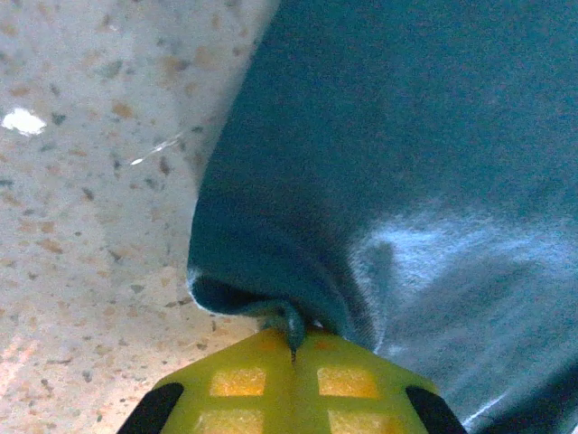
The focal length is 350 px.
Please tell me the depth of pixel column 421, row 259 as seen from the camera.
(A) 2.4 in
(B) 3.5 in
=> (B) 3.5 in
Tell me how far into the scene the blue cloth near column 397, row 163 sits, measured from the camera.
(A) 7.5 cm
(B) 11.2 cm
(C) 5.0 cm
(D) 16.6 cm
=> (A) 7.5 cm
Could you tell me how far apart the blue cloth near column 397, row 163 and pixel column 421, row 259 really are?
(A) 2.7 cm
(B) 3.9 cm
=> (A) 2.7 cm
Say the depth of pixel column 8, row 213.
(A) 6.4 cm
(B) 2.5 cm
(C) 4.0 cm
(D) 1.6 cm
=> (A) 6.4 cm
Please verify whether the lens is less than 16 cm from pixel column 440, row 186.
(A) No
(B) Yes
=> (B) Yes
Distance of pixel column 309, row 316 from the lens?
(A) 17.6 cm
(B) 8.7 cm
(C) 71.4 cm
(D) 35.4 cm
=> (B) 8.7 cm
